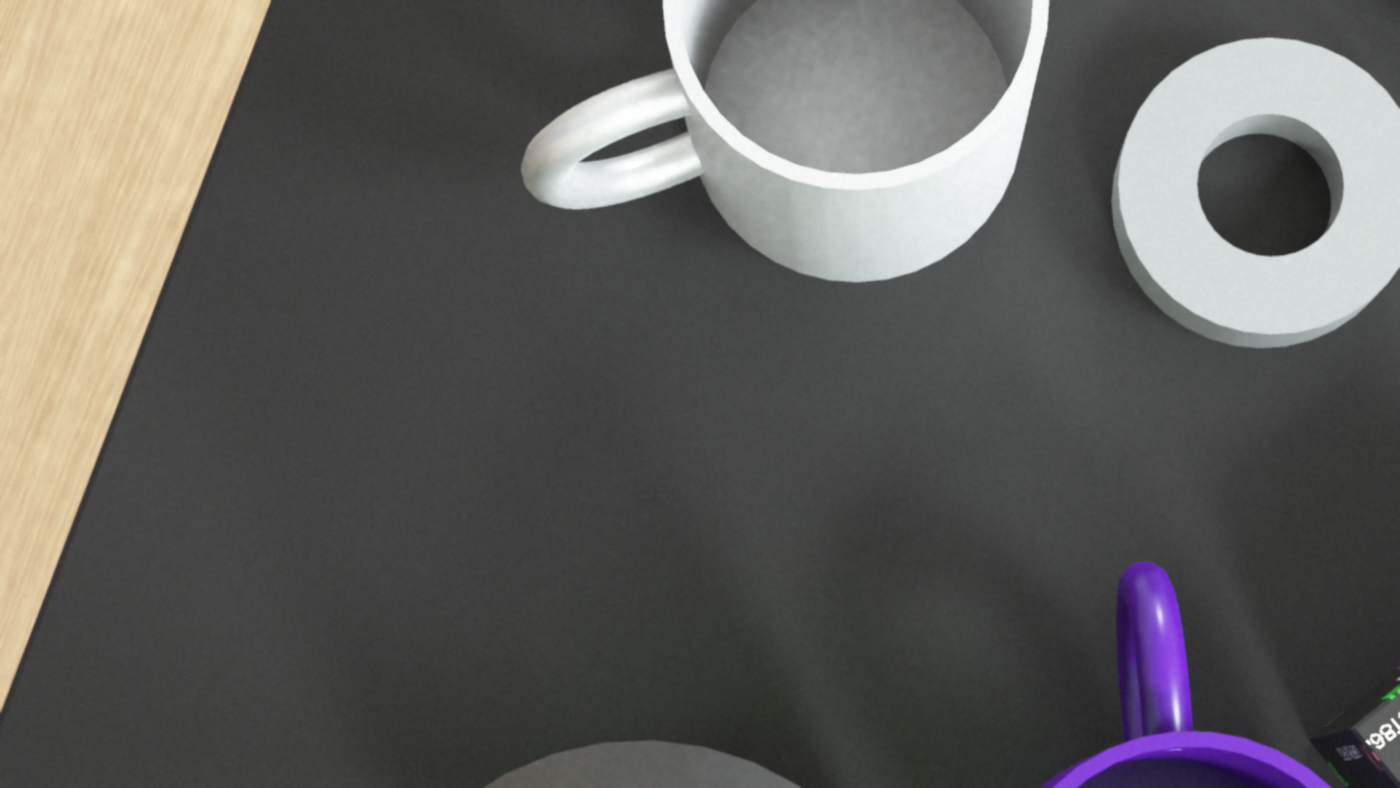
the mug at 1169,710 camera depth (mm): 635
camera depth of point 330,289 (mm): 726
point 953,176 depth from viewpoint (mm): 634
